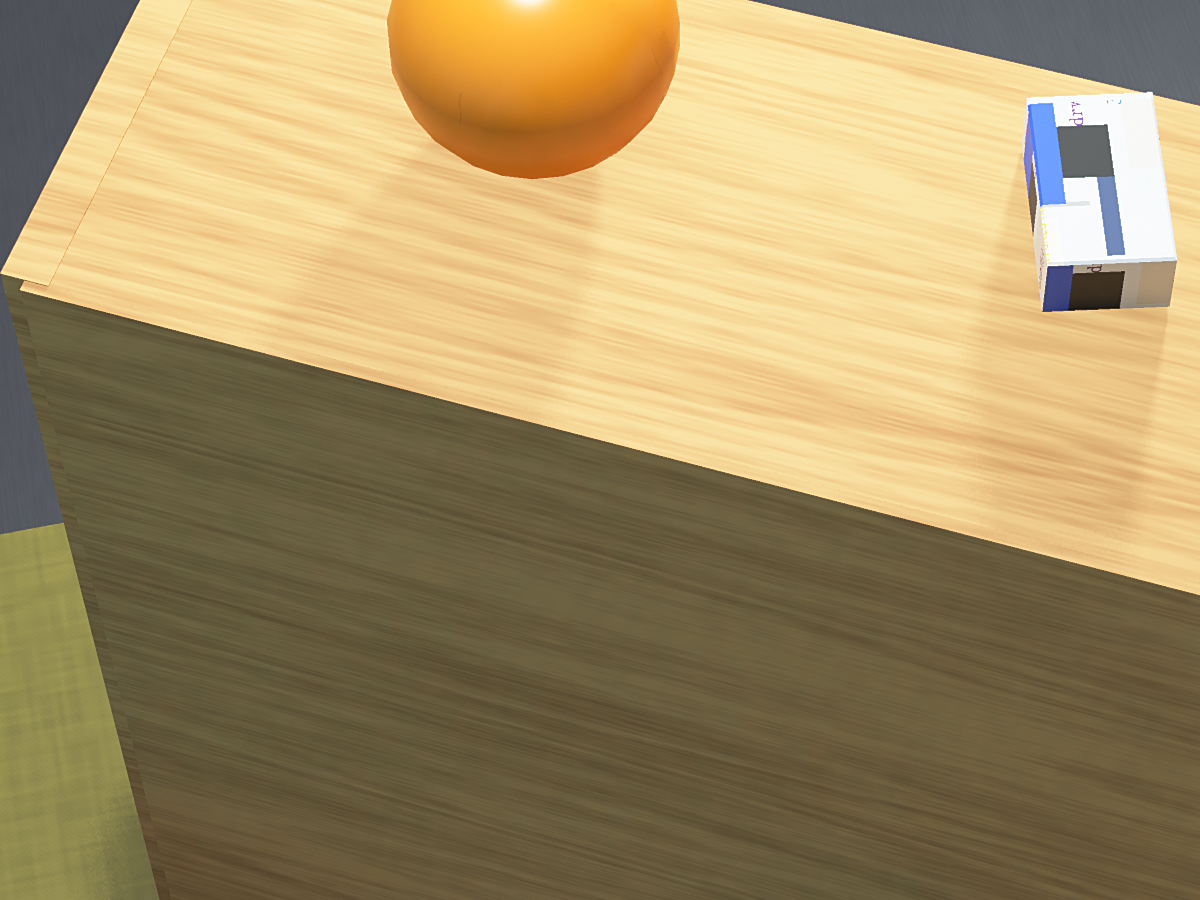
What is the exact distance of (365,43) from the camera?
46.44 inches

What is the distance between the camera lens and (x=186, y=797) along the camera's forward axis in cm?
137.0

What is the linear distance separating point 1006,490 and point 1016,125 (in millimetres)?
129

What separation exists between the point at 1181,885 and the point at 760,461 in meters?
0.213

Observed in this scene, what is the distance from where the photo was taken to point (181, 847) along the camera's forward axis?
1405 mm

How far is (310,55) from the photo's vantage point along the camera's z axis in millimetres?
1178

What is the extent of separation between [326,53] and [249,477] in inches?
5.10

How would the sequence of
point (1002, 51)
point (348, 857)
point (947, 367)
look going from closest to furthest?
point (947, 367) < point (348, 857) < point (1002, 51)

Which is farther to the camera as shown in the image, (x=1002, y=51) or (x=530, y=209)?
(x=1002, y=51)

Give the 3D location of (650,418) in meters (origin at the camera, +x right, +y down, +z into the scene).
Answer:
(0.014, -0.009, 1.100)

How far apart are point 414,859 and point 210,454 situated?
234 millimetres

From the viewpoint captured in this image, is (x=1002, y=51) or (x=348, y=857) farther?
(x=1002, y=51)

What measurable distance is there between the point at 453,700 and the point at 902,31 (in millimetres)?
1520

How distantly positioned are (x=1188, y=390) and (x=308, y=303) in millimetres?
252

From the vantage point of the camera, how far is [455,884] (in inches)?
53.45

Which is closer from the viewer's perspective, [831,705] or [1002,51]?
[831,705]

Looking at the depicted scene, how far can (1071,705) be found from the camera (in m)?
1.131

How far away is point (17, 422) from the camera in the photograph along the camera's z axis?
253.6cm

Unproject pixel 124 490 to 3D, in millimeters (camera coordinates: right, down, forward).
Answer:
(-147, 12, 1207)

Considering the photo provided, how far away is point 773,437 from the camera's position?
1096 millimetres

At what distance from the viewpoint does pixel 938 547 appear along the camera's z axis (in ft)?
3.562

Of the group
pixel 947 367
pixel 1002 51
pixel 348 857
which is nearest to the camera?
pixel 947 367

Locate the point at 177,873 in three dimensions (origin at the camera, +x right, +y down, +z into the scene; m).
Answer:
(-0.154, 0.154, 1.424)
